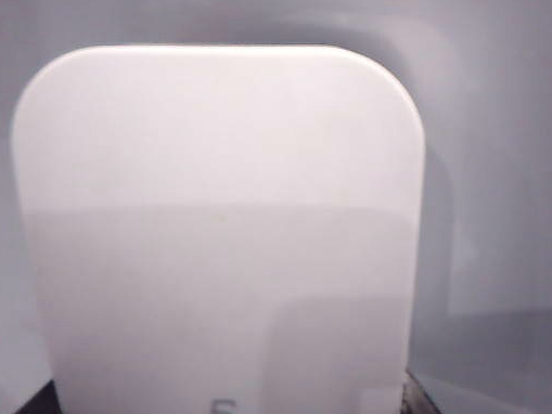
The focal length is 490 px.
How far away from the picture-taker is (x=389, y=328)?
0.081m

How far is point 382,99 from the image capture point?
71mm

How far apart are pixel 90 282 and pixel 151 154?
0.023 metres

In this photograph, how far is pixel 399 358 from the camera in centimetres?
8.3

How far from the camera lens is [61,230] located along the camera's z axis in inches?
3.03

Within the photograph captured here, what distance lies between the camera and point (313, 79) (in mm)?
70

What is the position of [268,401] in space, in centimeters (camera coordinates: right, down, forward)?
(-0.1, 3.3, 8.6)

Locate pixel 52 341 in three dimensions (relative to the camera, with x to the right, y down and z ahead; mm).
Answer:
(-36, 22, 82)

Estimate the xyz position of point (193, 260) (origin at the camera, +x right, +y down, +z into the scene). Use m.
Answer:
(-0.013, 0.008, 0.078)

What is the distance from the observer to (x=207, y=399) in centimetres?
8.6

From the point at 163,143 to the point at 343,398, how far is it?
0.052 metres

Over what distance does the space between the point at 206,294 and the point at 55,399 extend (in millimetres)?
33

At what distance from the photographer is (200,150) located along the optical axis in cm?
7.3

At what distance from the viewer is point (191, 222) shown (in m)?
0.076

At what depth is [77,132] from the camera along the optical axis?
7.2 cm

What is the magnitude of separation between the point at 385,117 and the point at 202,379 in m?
0.053

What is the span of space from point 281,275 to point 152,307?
0.022m

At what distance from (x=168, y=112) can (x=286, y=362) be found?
45 millimetres
